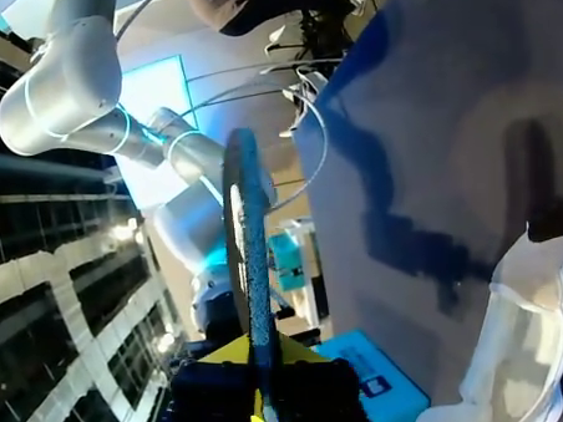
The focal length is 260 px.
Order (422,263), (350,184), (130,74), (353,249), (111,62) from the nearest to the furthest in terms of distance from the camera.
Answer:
(111,62) < (422,263) < (350,184) < (353,249) < (130,74)

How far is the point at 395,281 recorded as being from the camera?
17.89 inches

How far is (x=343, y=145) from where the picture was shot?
568 mm

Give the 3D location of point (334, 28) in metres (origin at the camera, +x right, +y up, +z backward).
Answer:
(0.423, 1.420, -1.650)

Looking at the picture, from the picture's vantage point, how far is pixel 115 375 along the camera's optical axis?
13.554 feet

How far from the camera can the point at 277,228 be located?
223.4cm

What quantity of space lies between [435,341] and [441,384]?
8.0 cm

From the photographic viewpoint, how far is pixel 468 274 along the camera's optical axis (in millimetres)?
260

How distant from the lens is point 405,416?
0.32 metres

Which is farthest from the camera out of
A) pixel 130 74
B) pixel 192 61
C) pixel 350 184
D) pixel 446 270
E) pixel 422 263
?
pixel 192 61

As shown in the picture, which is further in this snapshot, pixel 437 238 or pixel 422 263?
pixel 422 263

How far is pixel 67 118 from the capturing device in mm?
223

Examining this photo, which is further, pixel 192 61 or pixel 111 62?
pixel 192 61

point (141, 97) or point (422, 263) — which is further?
point (141, 97)

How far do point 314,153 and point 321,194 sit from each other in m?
0.13

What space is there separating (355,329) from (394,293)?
308 mm

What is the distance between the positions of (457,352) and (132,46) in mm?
2795

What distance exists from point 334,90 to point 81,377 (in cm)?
582.4

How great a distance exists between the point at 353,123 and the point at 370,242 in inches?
9.73

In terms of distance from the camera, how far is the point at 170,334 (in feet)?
22.20

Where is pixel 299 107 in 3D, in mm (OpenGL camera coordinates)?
(122, 672, -1620)

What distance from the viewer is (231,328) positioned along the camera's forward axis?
21.2cm

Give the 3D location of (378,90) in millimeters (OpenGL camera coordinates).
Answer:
(156, 197, -375)
